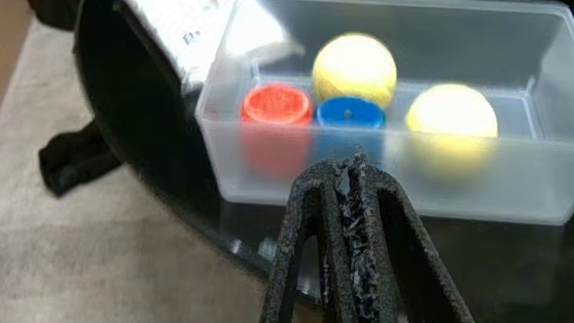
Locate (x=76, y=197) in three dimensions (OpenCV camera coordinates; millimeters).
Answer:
(-340, 58, 1032)

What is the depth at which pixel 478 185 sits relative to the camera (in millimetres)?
400

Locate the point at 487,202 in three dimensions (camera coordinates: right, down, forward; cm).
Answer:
(12.8, 2.6, 41.0)

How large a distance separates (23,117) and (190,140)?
820 millimetres

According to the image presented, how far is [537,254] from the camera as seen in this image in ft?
1.33

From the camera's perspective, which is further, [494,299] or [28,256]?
[28,256]

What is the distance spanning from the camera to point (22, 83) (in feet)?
4.18

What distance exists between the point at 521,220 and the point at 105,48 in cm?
39.1

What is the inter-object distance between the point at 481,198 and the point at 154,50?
1.074 ft

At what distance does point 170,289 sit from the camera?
89.1 centimetres

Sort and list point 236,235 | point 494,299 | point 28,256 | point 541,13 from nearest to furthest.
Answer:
1. point 494,299
2. point 236,235
3. point 541,13
4. point 28,256

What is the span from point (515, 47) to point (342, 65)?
0.14 meters

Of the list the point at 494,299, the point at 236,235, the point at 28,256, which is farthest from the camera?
the point at 28,256

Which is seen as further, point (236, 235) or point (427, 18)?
point (427, 18)

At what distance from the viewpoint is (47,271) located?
917mm

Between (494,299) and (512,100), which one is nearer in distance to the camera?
(494,299)

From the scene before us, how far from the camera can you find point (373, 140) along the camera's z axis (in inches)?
15.13

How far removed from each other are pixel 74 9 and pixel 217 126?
44.28 inches

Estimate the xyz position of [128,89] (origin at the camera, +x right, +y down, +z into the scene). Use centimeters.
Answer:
(-13.4, -6.0, 54.6)

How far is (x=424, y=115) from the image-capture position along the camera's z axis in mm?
421

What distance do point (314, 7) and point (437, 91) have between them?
13.2 cm

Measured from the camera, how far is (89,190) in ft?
3.42

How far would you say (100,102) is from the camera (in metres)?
0.53
